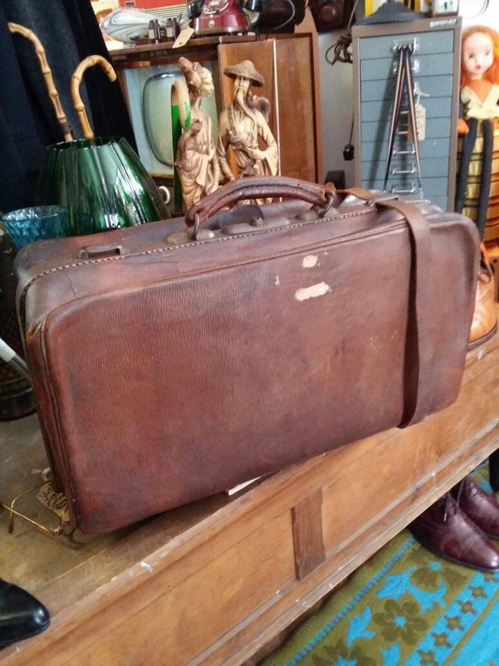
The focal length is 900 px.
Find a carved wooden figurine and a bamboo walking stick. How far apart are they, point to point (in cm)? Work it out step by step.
Carved wooden figurine: pixel (194, 133), depth ~ 146.0 cm
Bamboo walking stick: pixel (46, 76), depth ~ 154.1 cm
Gap in the image plane ~ 28.4 cm
Depth gap = 154.1 - 146.0 = 8.1 cm
Total distance = sqrt(gap in the image plane**2 + depth gap**2) = sqrt(28.4**2 + 8.1**2) = 29.5 cm
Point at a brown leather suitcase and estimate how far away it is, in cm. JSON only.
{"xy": [240, 341], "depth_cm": 122.2}
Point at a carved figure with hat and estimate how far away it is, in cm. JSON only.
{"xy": [246, 128], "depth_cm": 152.4}
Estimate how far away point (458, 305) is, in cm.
137.4
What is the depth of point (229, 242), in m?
1.230
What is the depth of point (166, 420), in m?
1.209
